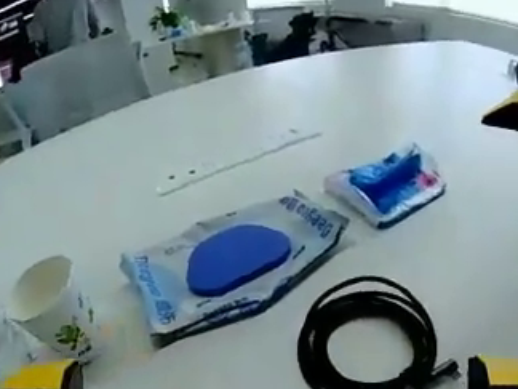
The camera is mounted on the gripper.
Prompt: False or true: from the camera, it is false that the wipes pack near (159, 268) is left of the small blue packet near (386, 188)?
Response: false

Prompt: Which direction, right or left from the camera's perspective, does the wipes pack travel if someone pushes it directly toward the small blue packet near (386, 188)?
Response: right

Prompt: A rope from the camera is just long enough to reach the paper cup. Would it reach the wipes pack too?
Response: no

